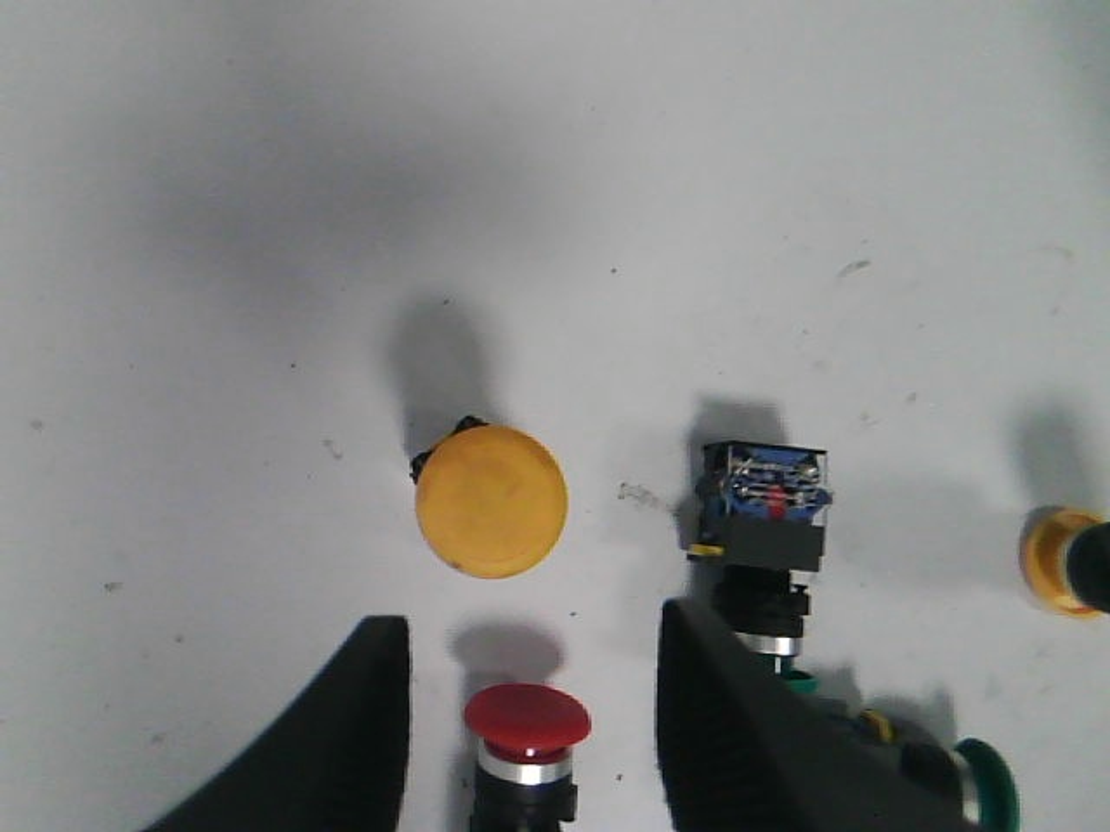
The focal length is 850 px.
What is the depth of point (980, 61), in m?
0.336
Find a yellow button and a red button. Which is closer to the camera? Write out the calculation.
Yellow button: at (491, 501), depth ≈ 21.2 cm
Red button: at (526, 721), depth ≈ 25.7 cm
Comparison: 21.2 < 25.7
Closer: yellow button
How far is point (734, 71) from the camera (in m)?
0.318
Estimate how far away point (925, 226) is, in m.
0.330
